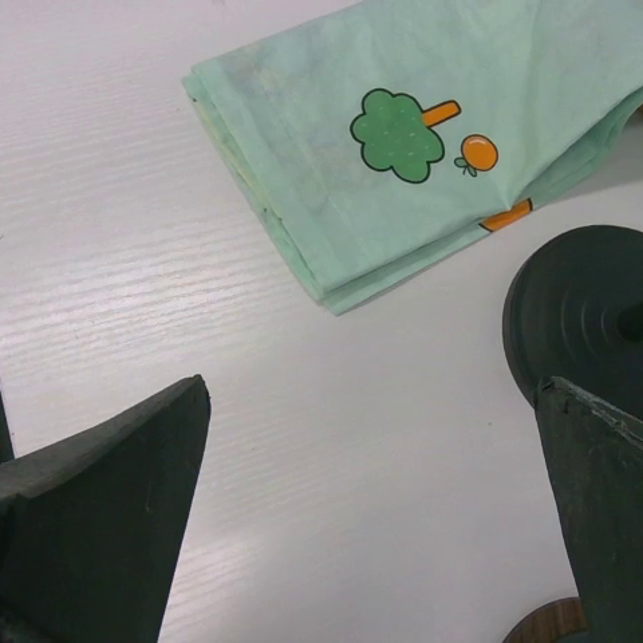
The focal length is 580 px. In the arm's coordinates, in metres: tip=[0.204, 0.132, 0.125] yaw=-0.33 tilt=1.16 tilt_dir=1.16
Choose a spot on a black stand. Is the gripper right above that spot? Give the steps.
Black stand: at (576, 322)
Going straight down, the gripper lands at: (331, 427)
Error right in the image: about 0.115 m
Error up in the image: about 0.049 m
Image right, in the arm's axes = (cos(yaw), sin(yaw)) = (cos(-0.33), sin(-0.33)) = (0.946, -0.324)
Image up, in the arm's axes = (-sin(yaw), cos(yaw)) = (0.324, 0.946)
Move = error right * image right + error up * image up = 0.115 * (0.946, -0.324) + 0.049 * (0.324, 0.946) = (0.125, 0.009) m
Goal = tip + move = (0.204, 0.132) + (0.125, 0.009) = (0.329, 0.141) m
Length of the move = sqrt(0.125^2 + 0.009^2) = 0.125 m
Lined up (within 0.02 m)? 0.125 >= 0.02, so no
